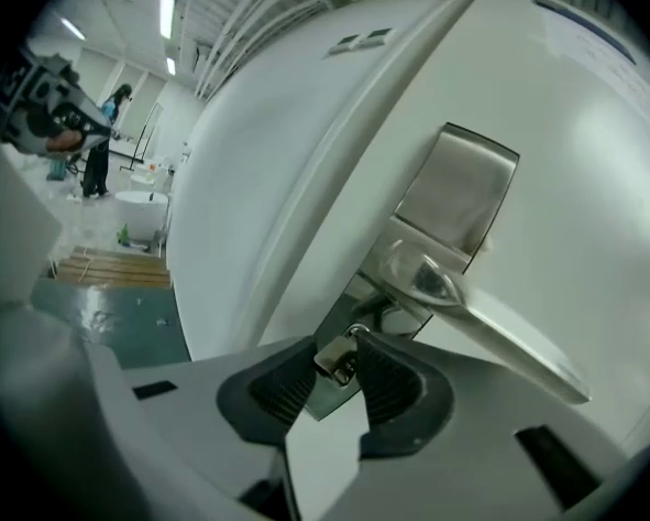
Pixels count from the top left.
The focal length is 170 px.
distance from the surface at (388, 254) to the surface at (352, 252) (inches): 1.3
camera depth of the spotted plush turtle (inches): not found
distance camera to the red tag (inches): not found
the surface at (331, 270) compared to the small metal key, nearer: small metal key
